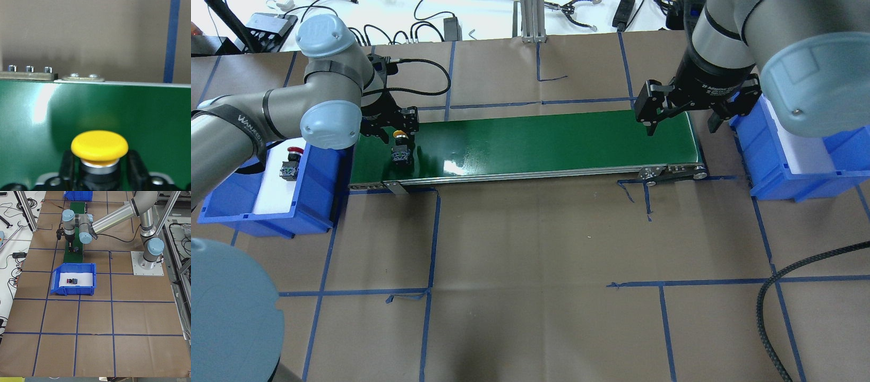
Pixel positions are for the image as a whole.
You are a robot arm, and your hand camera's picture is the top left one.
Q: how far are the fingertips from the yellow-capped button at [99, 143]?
21 mm

